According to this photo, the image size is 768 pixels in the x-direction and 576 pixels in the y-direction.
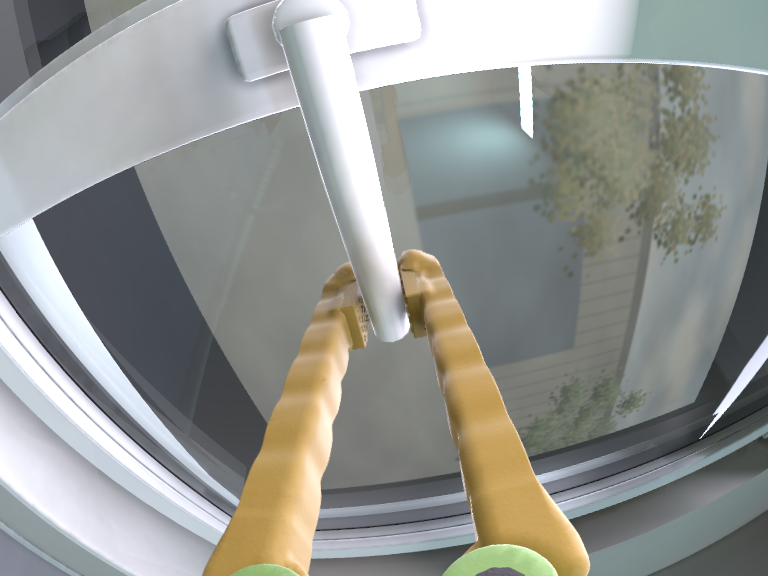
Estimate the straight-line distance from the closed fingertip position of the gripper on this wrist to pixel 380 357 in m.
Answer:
2.443

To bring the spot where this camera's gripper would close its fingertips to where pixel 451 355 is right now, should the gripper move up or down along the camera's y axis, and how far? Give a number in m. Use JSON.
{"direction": "down", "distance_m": 0.019}

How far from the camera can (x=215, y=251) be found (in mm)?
2106

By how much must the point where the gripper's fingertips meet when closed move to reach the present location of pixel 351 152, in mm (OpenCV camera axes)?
(-10, -37, -67)

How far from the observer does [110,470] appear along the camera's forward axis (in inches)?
13.72

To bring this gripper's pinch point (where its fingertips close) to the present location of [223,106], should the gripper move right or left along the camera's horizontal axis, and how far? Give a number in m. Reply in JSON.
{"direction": "left", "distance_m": 0.066}

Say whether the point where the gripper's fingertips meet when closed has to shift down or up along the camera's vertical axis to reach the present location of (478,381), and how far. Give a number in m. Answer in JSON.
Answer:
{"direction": "down", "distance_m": 0.023}

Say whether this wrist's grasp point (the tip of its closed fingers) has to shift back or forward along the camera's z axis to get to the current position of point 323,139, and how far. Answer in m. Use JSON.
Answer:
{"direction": "back", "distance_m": 0.070}

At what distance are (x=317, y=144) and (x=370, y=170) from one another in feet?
0.058

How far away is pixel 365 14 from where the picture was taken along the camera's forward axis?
0.114 metres

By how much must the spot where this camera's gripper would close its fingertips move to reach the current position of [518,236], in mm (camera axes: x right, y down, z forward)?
(765, -292, 1947)

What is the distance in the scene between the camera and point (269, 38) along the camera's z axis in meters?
0.116

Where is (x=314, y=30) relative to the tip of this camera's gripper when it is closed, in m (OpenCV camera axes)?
(-0.018, -0.065, -0.089)

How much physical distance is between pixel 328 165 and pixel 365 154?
11 mm

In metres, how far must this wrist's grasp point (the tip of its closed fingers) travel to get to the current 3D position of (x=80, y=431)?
0.365

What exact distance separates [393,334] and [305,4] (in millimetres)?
121

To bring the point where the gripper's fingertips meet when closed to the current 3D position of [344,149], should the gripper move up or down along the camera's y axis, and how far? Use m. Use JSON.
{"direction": "up", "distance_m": 0.038}

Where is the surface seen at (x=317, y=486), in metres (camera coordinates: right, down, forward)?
(-0.015, 0.045, 0.080)

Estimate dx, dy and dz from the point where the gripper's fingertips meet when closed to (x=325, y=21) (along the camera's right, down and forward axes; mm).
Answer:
(-16, -68, -89)

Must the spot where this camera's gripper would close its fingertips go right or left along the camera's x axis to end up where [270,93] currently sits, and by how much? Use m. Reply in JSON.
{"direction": "left", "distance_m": 0.046}
